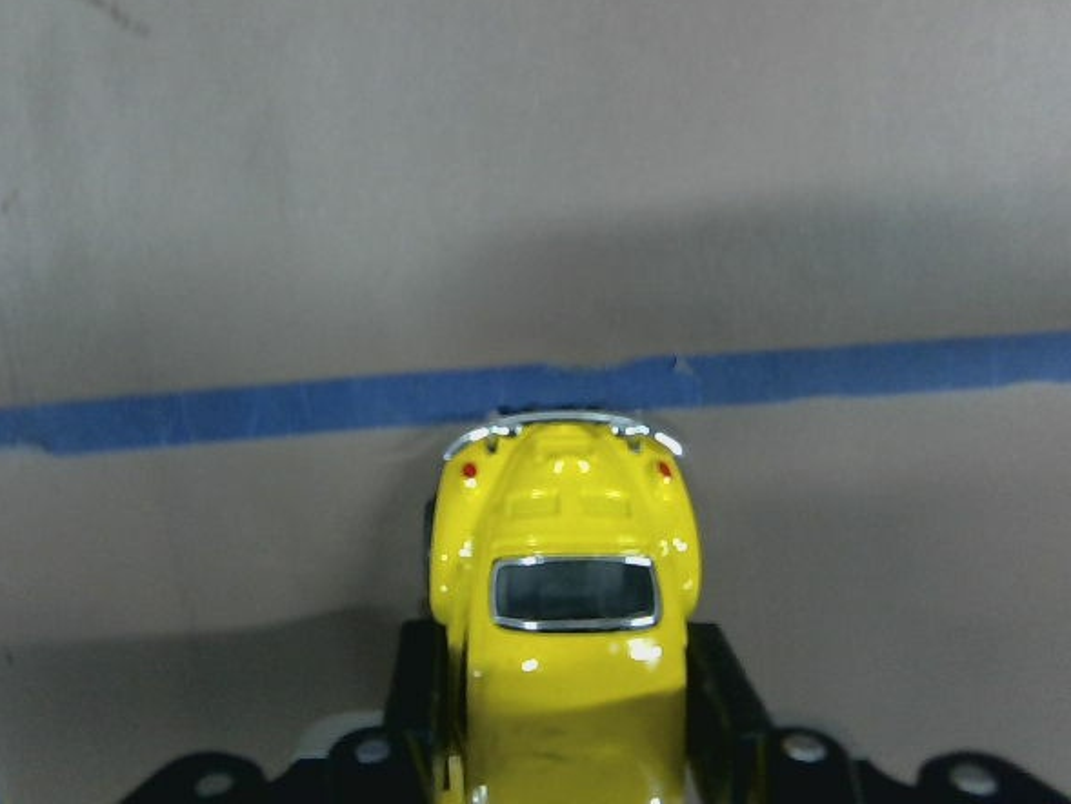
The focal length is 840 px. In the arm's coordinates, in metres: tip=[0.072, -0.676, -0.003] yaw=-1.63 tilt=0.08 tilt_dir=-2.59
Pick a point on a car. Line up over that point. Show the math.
Car: pixel (564, 541)
Going straight down, the gripper lands at: (555, 653)
Error right in the image ~ -0.002 m
Error up in the image ~ 0.036 m
Image right, in the arm's axes = (cos(yaw), sin(yaw)) = (cos(-1.63), sin(-1.63)) = (-0.059, -0.998)
Image up, in the arm's axes = (-sin(yaw), cos(yaw)) = (0.998, -0.059)
Move = error right * image right + error up * image up = -0.002 * (-0.059, -0.998) + 0.036 * (0.998, -0.059) = (0.036, 0.000) m
New position = tip + move = (0.072, -0.676) + (0.036, 0.000) = (0.108, -0.676) m
Length of the move = sqrt(0.036**2 + 0.000**2) = 0.036 m
Lined up already (within 0.02 m)? 0.036 >= 0.02, so no
